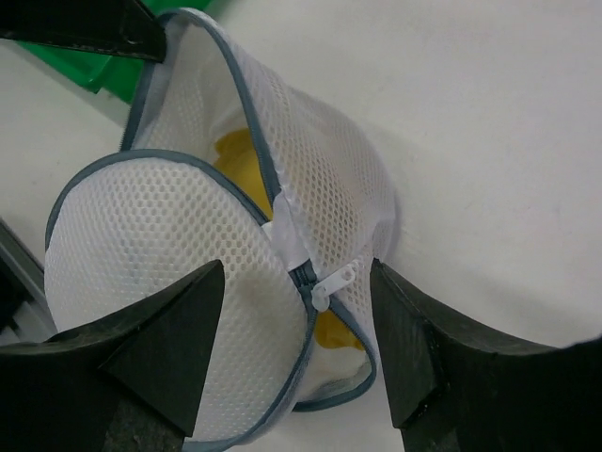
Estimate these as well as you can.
Would moving the gripper 21 mm in its pointing direction leave it still before the laundry bag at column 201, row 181? Return a boolean.
True
Horizontal alignment with the laundry bag requires moving which way, left or right? Tell me briefly.
Left, as far as I can tell.
from the fingertips, is the green tray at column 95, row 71 under 200 mm away
Return a boolean.
False
